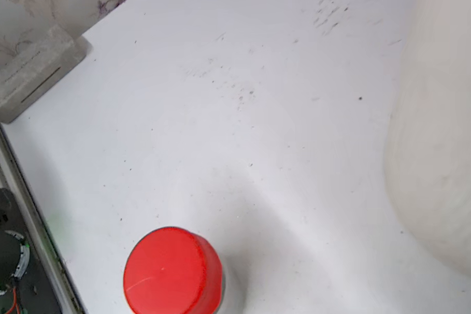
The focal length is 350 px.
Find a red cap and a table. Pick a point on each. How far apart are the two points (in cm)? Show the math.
Red cap: at (173, 280), depth ≈ 24.2 cm
Table: at (258, 146), depth ≈ 41.9 cm
Offset in the image plane ≈ 13.0 cm
Depth offset = 41.9 − 24.2 = 17.7 cm
Distance = √(offset in the image plane² + depth offset²) = √(13.0² + 17.7²) = 22.0 cm
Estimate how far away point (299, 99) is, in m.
0.432
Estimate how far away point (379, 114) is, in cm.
39.9
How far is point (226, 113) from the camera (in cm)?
44.9
